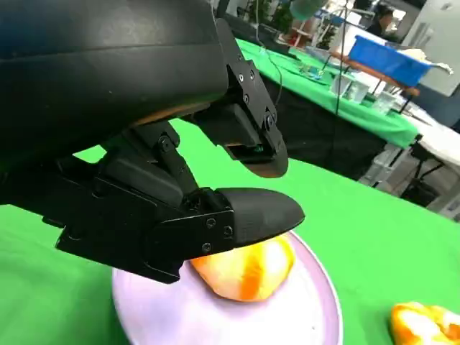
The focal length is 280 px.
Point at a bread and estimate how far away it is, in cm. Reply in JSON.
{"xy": [244, 269], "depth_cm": 22.7}
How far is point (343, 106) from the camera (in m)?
0.833
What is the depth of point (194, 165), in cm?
41.1
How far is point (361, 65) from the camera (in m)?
0.907
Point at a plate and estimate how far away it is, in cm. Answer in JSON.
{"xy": [309, 316], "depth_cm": 25.2}
